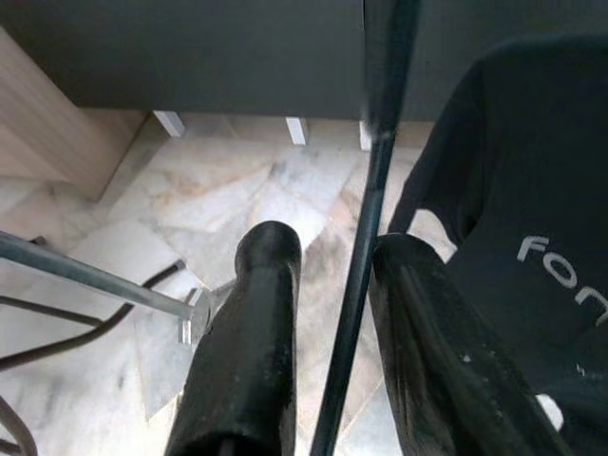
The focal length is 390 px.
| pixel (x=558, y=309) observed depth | 29.3 cm |
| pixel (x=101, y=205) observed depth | 114.4 cm |
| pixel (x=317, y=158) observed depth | 108.6 cm |
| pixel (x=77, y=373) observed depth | 89.3 cm |
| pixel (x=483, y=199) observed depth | 29.3 cm |
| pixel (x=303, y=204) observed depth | 101.6 cm |
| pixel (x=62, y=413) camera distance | 85.5 cm |
